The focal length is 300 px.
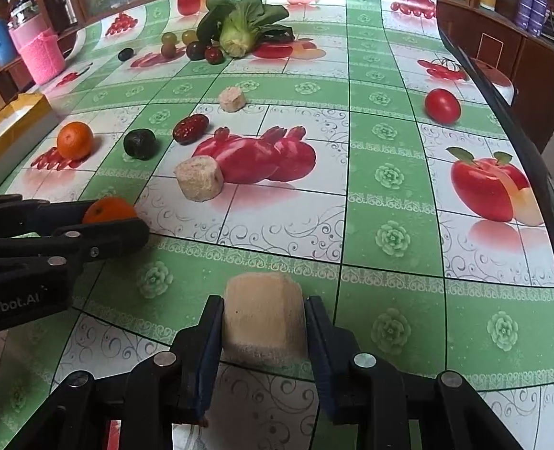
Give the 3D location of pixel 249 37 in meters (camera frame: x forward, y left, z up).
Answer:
(0.295, 0.030, 0.221)

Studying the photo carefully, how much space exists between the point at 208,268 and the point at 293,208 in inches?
2.32

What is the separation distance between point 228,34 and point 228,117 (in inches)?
5.81

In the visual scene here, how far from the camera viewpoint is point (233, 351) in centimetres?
10.2

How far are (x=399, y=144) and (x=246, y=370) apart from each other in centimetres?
18.0

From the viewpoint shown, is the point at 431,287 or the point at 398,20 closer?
the point at 431,287

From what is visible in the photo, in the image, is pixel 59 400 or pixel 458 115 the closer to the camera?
pixel 59 400

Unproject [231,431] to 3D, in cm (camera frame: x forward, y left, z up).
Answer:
(10.1, 1.8, -8.7)

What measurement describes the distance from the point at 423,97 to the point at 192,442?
31.1 centimetres

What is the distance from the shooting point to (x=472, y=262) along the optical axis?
0.140 meters

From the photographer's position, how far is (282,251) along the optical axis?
0.154m

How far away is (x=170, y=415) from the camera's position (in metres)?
0.062

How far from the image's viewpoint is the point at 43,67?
0.372 meters

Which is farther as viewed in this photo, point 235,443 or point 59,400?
point 235,443

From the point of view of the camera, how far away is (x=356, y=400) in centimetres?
6.6

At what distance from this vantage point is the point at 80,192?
192mm

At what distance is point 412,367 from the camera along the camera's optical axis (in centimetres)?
11.3

